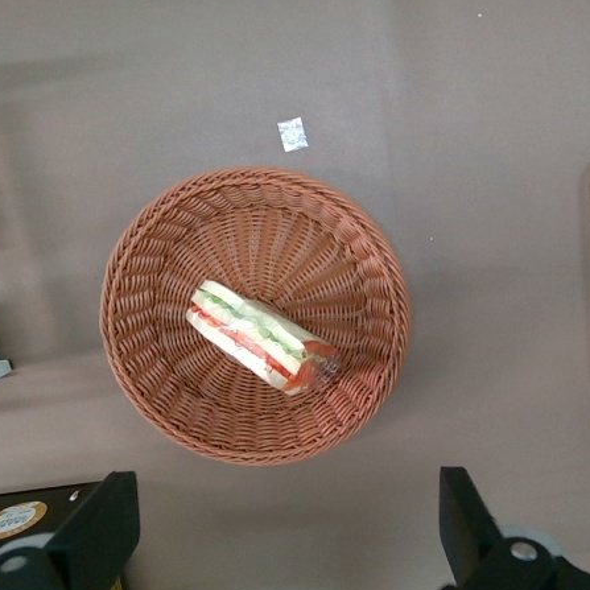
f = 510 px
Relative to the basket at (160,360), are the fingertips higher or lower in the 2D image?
lower
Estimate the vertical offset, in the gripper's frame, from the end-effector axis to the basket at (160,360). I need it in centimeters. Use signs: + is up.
-8.4
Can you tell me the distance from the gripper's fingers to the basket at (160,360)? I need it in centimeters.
40.3
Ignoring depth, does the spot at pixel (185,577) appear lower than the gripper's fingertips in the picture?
yes
